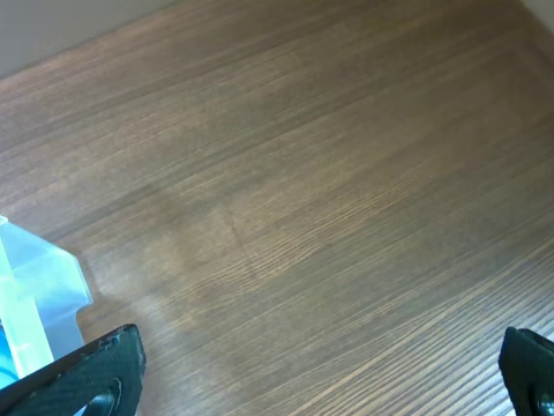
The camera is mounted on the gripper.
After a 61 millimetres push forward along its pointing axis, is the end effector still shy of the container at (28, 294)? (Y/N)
Y
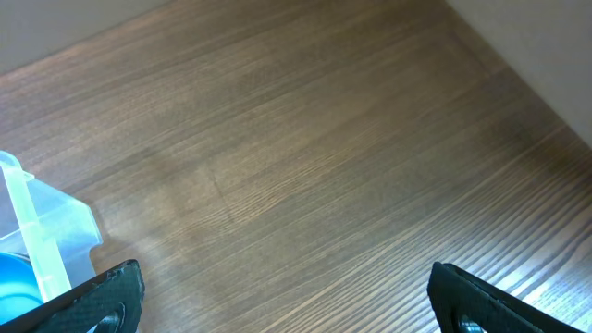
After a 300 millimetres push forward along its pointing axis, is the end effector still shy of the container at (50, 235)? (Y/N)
N
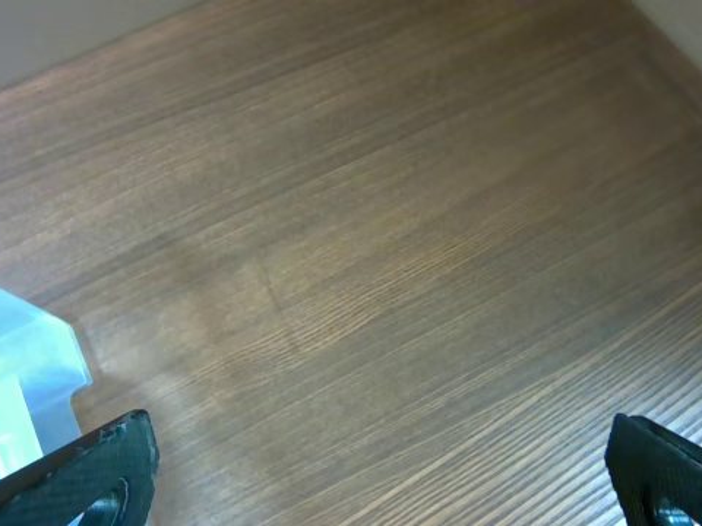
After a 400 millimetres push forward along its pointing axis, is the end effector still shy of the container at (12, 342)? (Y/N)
N
